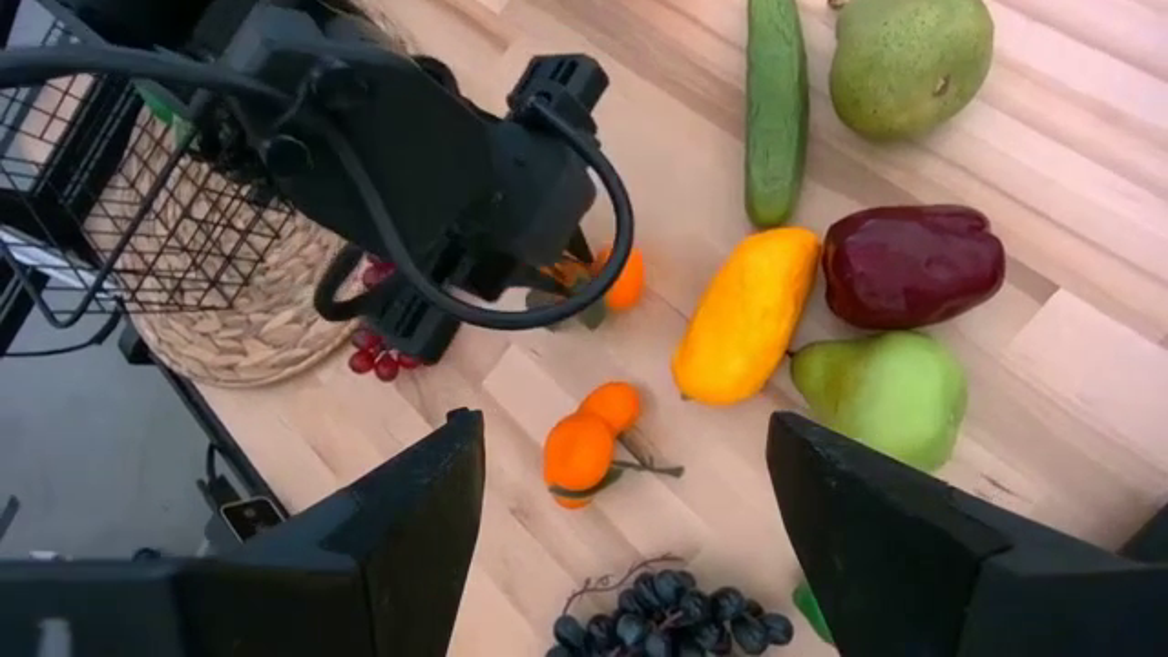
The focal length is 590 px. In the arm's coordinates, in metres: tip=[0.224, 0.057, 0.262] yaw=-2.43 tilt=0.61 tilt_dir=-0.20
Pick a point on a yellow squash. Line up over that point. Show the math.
Yellow squash: at (732, 349)
Spot straight below the gripper: (771, 410)
Gap right in the image ≈ -0.015 m
Gap up in the image ≈ 0.034 m
Image right, in the arm's axes = (cos(yaw), sin(yaw)) = (cos(-2.43), sin(-2.43)) = (-0.757, -0.653)
Image up, in the arm's axes = (-sin(yaw), cos(yaw)) = (0.653, -0.757)
Move = gap right × image right + gap up × image up = -0.015 × (-0.757, -0.653) + 0.034 × (0.653, -0.757) = (0.034, -0.016) m
Goal = tip + move = (0.224, 0.057) + (0.034, -0.016) = (0.258, 0.041) m
Distance to move = √(0.034² + (-0.016)²) = 0.038 m
Lined up already (within 0.02 m)? 0.038 ≥ 0.02, so no
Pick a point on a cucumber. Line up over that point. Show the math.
Cucumber: at (776, 55)
Spot straight below the gripper: (771, 410)
Gap right in the image ≈ 0.012 m
Gap up in the image ≈ 0.211 m
Image right, in the arm's axes = (cos(yaw), sin(yaw)) = (cos(-2.43), sin(-2.43)) = (-0.757, -0.653)
Image up, in the arm's axes = (-sin(yaw), cos(yaw)) = (0.653, -0.757)
Move = gap right × image right + gap up × image up = 0.012 × (-0.757, -0.653) + 0.211 × (0.653, -0.757) = (0.129, -0.168) m
Goal = tip + move = (0.224, 0.057) + (0.129, -0.168) = (0.353, -0.111) m
Distance to move = √(0.129² + (-0.168)²) = 0.212 m
Lined up already (within 0.02 m)? 0.212 ≥ 0.02, so no
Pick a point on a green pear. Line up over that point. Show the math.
Green pear: at (882, 384)
Spot straight below the gripper: (771, 410)
Gap right in the image ≈ 0.058 m
Gap up in the image ≈ 0.015 m
Image right, in the arm's axes = (cos(yaw), sin(yaw)) = (cos(-2.43), sin(-2.43)) = (-0.757, -0.653)
Image up, in the arm's axes = (-sin(yaw), cos(yaw)) = (0.653, -0.757)
Move = gap right × image right + gap up × image up = 0.058 × (-0.757, -0.653) + 0.015 × (0.653, -0.757) = (-0.034, -0.049) m
Goal = tip + move = (0.224, 0.057) + (-0.034, -0.049) = (0.190, 0.008) m
Distance to move = √((-0.034)² + (-0.049)²) = 0.060 m
Lined up already (within 0.02 m)? 0.060 ≥ 0.02, so no
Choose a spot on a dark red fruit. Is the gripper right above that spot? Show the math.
Dark red fruit: at (915, 256)
Spot straight below the gripper: (771, 410)
Gap right in the image ≈ 0.076 m
Gap up in the image ≈ 0.079 m
Image right, in the arm's axes = (cos(yaw), sin(yaw)) = (cos(-2.43), sin(-2.43)) = (-0.757, -0.653)
Image up, in the arm's axes = (-sin(yaw), cos(yaw)) = (0.653, -0.757)
Move = gap right × image right + gap up × image up = 0.076 × (-0.757, -0.653) + 0.079 × (0.653, -0.757) = (-0.006, -0.109) m
Goal = tip + move = (0.224, 0.057) + (-0.006, -0.109) = (0.218, -0.052) m
Distance to move = √((-0.006)² + (-0.109)²) = 0.109 m
Lined up (within 0.02 m)? 0.109 ≥ 0.02, so no
